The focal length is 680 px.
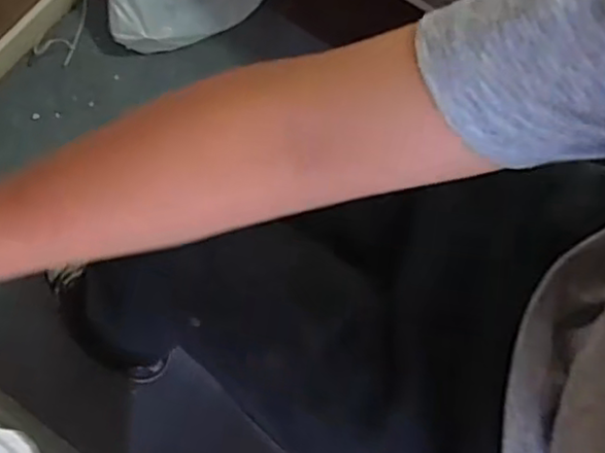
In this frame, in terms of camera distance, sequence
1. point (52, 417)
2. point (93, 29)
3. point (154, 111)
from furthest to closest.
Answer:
point (93, 29), point (52, 417), point (154, 111)

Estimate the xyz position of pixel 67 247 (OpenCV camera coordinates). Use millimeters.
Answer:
(-122, 11, 346)

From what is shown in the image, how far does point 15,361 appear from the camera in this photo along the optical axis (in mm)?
932

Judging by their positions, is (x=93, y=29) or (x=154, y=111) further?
(x=93, y=29)

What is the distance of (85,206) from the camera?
0.333m

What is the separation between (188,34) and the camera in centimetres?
117.4

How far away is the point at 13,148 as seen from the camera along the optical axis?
106.7 centimetres

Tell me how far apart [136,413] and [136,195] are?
0.738 metres

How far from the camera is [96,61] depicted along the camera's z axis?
110.8 centimetres

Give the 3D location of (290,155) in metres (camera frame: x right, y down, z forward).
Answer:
(-0.007, -0.033, 0.317)

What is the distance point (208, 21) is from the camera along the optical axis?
3.886 feet

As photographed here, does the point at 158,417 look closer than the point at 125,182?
No

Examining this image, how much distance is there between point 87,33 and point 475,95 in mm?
1051

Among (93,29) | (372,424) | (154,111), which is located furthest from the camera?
(93,29)

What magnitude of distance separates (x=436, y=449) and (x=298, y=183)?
23.7 centimetres

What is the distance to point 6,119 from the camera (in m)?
1.054

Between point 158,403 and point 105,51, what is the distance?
1.894 ft

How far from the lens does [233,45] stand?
1.227 meters

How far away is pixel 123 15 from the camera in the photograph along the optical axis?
3.544 ft

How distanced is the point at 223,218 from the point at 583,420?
0.222 meters

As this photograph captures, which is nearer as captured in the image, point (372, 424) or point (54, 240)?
point (54, 240)

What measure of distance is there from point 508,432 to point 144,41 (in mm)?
894

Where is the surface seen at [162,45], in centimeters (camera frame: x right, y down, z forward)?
(-24.7, -31.9, 115.4)
